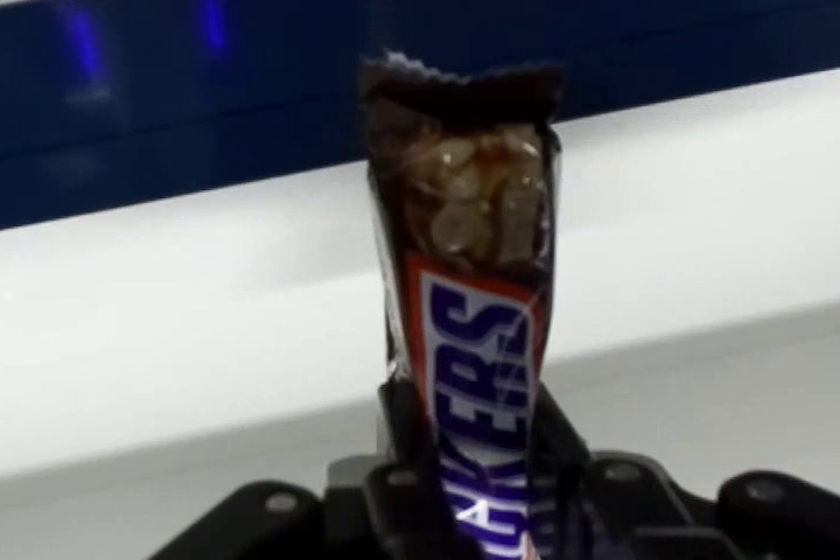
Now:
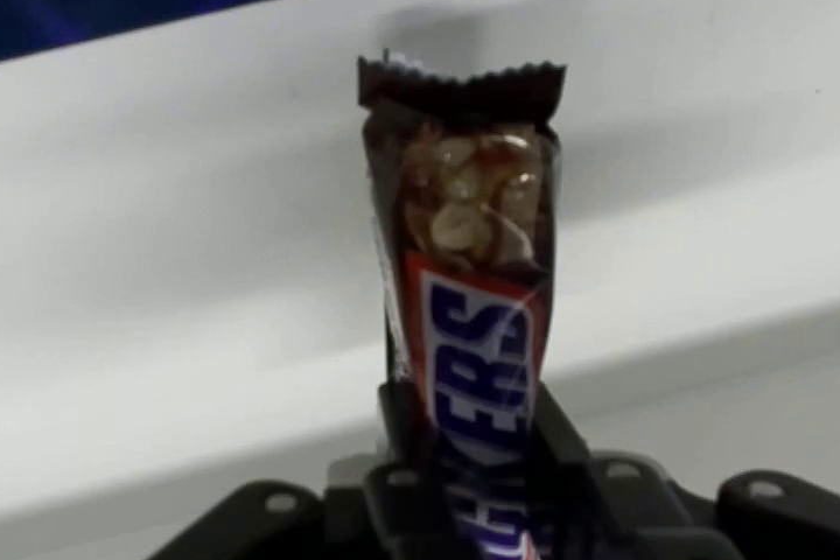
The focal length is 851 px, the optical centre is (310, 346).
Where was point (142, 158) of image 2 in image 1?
[189, 252]
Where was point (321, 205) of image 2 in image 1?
[306, 274]
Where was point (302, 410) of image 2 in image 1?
[282, 397]
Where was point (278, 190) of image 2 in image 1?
[277, 266]
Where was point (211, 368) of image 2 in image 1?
[216, 370]
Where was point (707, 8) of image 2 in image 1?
[569, 169]
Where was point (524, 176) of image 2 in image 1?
moved
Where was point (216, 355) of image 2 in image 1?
[221, 362]
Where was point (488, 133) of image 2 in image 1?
moved
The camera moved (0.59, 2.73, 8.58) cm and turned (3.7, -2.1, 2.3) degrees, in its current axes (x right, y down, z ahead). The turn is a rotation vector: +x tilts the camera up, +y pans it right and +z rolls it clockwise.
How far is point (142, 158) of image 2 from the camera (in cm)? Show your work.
Same point in image 1: (189, 252)
Lens distortion: small
Without the rotation = (189, 252) rotated by (-3.7, 2.1, -2.3) degrees = (219, 312)
Parallax in y = 312 − 158 = 154 px
Pixels from centre = 312 − 346 = -34 px
Depth = (focal length × move down − pixels from centre × move ahead) / parallax = (851 × 2.73 − (-34) × 8.58) / 154 = (2323.23 − (-291.72)) / 154 = 2614.95 / 154 = 17.0 cm
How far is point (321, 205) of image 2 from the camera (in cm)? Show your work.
Same point in image 1: (306, 274)
Lens distortion: small
Without the rotation = (306, 274) rotated by (-3.7, 2.1, -2.3) degrees = (335, 329)
Parallax in y = 329 − 205 = 124 px
Pixels from centre = 329 − 346 = -17 px
Depth = (focal length × move down − pixels from centre × move ahead) / parallax = (851 × 2.73 − (-17) × 8.58) / 124 = (2323.23 − (-145.86)) / 124 = 2469.09 / 124 = 19.9 cm
